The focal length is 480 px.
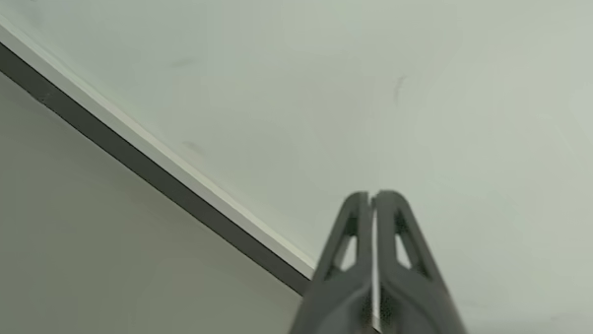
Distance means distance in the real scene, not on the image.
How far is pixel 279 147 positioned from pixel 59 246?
0.956 ft

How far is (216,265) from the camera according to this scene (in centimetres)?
74.2

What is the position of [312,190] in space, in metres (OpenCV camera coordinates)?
(0.024, 0.034, 0.698)

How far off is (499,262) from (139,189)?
54.9cm

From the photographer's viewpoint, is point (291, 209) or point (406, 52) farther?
point (291, 209)

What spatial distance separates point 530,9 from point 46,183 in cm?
62.1

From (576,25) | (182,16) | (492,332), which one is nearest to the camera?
(576,25)

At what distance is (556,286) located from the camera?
698 mm

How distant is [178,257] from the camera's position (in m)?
0.707

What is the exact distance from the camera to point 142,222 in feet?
2.312

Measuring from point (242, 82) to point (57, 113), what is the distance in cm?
27.8

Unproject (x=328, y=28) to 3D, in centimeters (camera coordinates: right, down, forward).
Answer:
(3.8, -16.4, 56.3)

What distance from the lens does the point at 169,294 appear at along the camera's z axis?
0.664 meters

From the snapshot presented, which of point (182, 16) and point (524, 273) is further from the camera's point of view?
point (524, 273)

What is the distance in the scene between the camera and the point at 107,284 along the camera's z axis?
616mm

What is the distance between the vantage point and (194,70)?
0.632 metres

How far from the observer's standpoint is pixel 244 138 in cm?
67.2

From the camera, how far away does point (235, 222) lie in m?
0.744

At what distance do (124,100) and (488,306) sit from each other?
63.4 centimetres

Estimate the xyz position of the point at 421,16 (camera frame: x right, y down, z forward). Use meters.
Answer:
(0.141, -0.172, 0.532)

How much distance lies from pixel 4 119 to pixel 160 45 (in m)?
0.223

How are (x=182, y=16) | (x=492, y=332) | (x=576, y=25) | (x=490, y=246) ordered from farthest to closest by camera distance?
(x=492, y=332) → (x=490, y=246) → (x=182, y=16) → (x=576, y=25)

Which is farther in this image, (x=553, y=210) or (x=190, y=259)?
(x=190, y=259)
